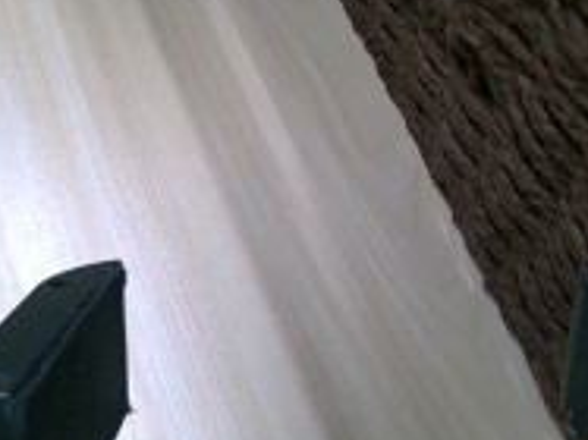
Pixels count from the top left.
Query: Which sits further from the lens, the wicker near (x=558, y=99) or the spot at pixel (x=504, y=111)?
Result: spot at pixel (x=504, y=111)
